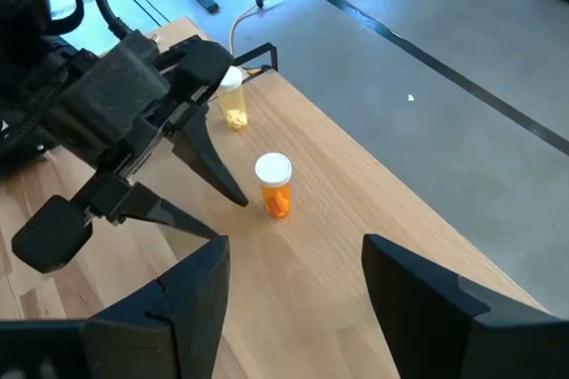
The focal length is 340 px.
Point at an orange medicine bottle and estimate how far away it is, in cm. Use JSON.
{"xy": [273, 164], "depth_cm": 23.8}
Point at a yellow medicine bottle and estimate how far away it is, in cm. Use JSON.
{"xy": [231, 90], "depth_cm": 30.8}
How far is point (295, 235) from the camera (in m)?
0.281
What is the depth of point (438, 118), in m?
1.605
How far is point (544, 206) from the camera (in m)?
1.341
